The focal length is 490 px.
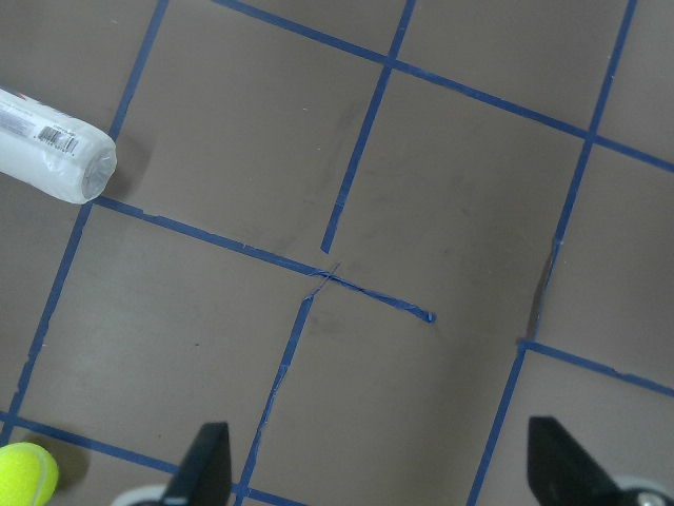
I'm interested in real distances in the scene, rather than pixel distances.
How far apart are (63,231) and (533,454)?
496 mm

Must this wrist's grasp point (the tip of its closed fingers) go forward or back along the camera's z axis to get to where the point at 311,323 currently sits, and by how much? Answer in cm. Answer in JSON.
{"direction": "forward", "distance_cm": 35.2}

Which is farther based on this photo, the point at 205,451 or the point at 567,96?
the point at 567,96

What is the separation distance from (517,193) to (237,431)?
39.0 cm

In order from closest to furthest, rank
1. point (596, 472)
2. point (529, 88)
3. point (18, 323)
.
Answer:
point (596, 472)
point (18, 323)
point (529, 88)

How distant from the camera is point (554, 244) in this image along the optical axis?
0.531 metres

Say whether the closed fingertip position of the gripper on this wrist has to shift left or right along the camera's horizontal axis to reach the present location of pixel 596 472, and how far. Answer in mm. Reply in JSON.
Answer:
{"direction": "right", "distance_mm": 48}

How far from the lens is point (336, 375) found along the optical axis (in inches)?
20.26

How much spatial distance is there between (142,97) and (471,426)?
488mm

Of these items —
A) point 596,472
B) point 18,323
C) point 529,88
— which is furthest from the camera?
point 529,88

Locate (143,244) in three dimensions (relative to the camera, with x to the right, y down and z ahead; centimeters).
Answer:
(-20.0, -1.1, 50.2)

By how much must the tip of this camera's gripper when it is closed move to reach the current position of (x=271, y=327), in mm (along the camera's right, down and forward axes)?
(-82, 18, 350)

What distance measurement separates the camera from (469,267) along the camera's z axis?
524 mm

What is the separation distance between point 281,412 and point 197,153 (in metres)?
0.283

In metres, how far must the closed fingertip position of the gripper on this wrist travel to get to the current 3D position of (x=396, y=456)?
0.394

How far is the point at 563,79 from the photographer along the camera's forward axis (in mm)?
532

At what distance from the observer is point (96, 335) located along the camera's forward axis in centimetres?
49.8

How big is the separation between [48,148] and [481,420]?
0.499m

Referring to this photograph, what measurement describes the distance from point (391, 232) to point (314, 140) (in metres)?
0.126

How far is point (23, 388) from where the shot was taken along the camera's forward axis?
0.493 metres

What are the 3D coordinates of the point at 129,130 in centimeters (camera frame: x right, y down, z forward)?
(-21.5, -12.8, 50.1)

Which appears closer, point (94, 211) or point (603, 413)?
point (94, 211)

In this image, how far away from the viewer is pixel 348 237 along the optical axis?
0.516 m

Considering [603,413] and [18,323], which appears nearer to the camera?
[18,323]

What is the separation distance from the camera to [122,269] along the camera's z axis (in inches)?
19.69

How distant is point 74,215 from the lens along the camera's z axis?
0.497m

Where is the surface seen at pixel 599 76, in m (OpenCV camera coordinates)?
(0.287, -0.195, 0.534)
